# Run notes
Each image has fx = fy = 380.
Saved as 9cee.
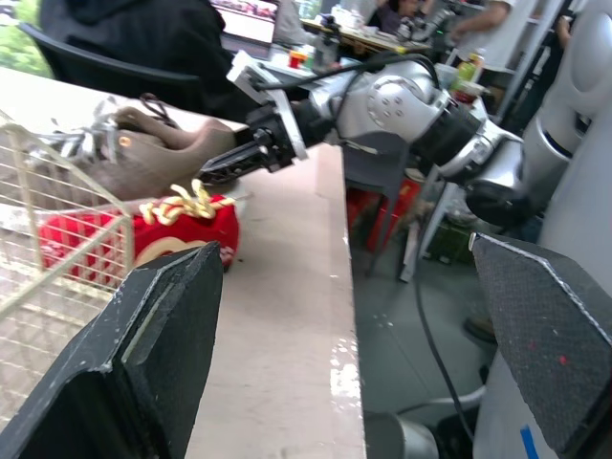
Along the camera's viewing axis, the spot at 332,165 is 63 cm out.
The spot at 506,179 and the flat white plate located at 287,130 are 21 cm apart.
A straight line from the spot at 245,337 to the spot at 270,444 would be 9 cm long.
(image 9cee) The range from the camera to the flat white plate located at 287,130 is 34 cm.
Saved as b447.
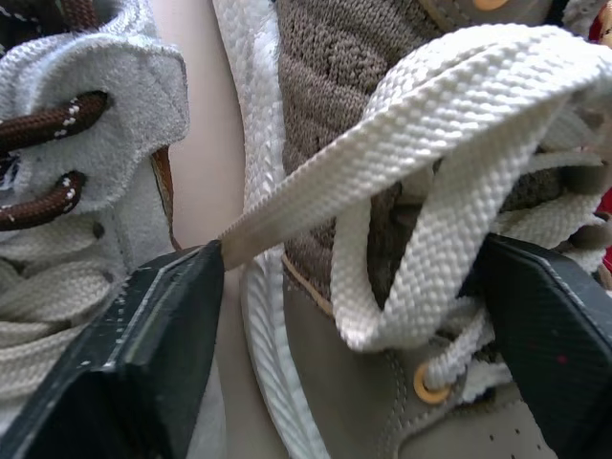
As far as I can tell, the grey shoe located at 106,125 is 7 cm from the camera.
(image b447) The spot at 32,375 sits 7 cm from the camera.
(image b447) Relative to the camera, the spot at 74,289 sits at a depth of 8 cm.
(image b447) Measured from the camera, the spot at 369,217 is 8 cm away.
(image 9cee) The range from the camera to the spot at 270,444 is 23 cm.
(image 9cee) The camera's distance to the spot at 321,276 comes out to 38 cm.
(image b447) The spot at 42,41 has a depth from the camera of 6 cm.
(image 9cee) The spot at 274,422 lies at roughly 25 cm from the camera.
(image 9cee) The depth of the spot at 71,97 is 59 cm.
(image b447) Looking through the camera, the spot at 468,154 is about 7 cm away.
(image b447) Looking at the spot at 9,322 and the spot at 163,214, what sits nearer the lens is the spot at 9,322.
